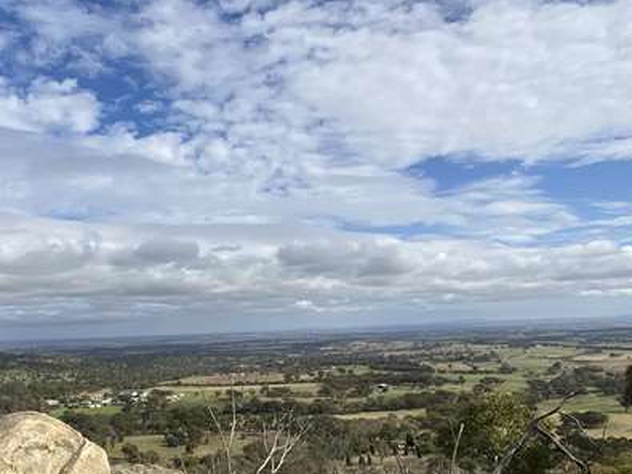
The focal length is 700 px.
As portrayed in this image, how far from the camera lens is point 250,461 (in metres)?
57.6

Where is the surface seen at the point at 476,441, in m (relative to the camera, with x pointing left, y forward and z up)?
(-8.80, 38.57, -11.42)

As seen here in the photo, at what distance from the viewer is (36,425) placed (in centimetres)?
884

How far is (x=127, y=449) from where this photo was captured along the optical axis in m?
74.4

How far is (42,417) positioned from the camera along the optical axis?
9261mm

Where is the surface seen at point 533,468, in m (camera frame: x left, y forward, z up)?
(-13.15, 42.37, -14.18)

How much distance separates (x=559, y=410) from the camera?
623 inches

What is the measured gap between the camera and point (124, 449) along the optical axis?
75386 millimetres

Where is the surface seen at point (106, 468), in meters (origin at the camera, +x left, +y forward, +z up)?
(2.93, 9.22, -3.23)

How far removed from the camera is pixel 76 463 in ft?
28.8

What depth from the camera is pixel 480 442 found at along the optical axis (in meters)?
38.0

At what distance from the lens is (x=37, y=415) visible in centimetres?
926
